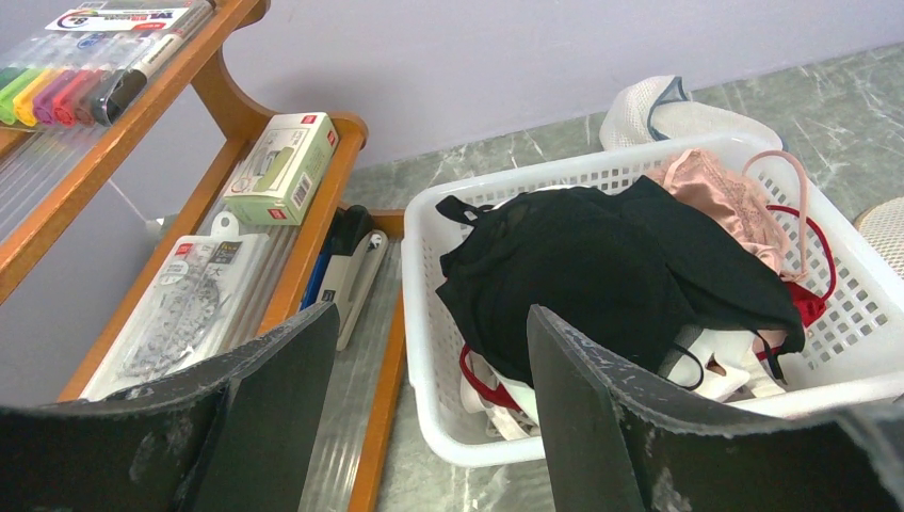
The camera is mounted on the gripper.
Would you say the stapler near (x=359, y=242) is left or right of the gripper?
Easy: left.
Under 6.4 in from my fingertips to the white basket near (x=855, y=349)?
No.
Would the stapler near (x=359, y=242) remain out ahead of the end effector after it moves 20 in forward?
No.
what's the forward distance to the box near (x=268, y=196) from the fingertips along the gripper's pointing direction
Give it in inches.
Looks like 7.2 in.
left or right of the gripper, the box near (x=268, y=196)?
The answer is left.
